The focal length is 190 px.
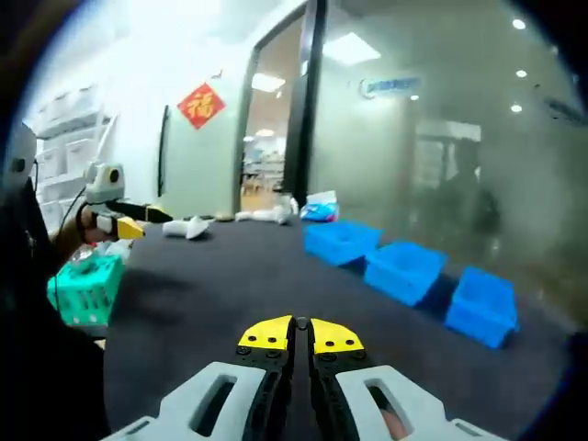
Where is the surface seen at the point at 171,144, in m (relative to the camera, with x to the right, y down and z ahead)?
(-1.117, -0.695, 1.266)

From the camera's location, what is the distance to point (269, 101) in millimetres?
1347

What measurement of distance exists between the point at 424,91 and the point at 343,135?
1.236 ft

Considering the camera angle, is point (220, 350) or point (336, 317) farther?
point (336, 317)

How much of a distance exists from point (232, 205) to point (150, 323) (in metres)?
1.67

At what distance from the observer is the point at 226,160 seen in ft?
5.15

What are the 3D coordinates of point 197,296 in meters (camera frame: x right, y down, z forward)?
(-0.154, 0.102, 0.241)

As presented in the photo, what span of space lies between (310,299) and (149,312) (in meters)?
0.23

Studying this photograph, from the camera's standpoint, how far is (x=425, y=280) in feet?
0.82

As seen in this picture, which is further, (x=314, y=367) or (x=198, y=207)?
(x=198, y=207)

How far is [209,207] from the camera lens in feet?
5.32

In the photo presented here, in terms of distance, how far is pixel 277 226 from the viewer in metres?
0.61

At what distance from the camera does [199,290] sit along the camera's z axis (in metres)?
0.26

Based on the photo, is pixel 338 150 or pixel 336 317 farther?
pixel 338 150

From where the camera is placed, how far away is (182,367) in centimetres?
12.6

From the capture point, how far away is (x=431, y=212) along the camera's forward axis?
0.47 m

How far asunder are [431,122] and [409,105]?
97 mm

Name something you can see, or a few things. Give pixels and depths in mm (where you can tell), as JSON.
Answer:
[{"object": "bare table", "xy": [230, 285], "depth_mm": 283}, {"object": "green basket", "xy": [87, 285]}, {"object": "bins", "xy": [340, 242]}]
